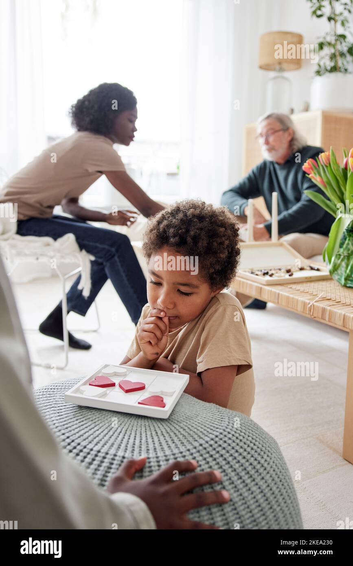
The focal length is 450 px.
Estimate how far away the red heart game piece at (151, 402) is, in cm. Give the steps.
Edges: (138, 401), (165, 404)
True size ≈ 4.3 cm
Size in the image = sqrt((165 - 138)^2 + (404 - 401)^2) = 27 px
Distance from the camera = focal length * true size / size in the image = 450 * 4.3 / 27 = 71.7 cm
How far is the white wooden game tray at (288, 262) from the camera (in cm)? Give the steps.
Edges: (237, 275), (328, 271)
True size ≈ 36.6 cm
Size in the image = sqrt((328 - 237)^2 + (275 - 271)^2) = 91 px
Distance from the camera = focal length * true size / size in the image = 450 * 36.6 / 91 = 181.0 cm
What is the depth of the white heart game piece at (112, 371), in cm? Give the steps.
Edges: (101, 371), (126, 371)
True size ≈ 4.6 cm
Size in the image = 126 - 101 = 25 px
Distance from the camera = focal length * true size / size in the image = 450 * 4.6 / 25 = 82.8 cm
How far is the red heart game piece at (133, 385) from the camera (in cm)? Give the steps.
Edges: (118, 386), (145, 386)
True size ≈ 4.6 cm
Size in the image = 145 - 118 = 27 px
Distance from the camera = focal length * true size / size in the image = 450 * 4.6 / 27 = 76.7 cm
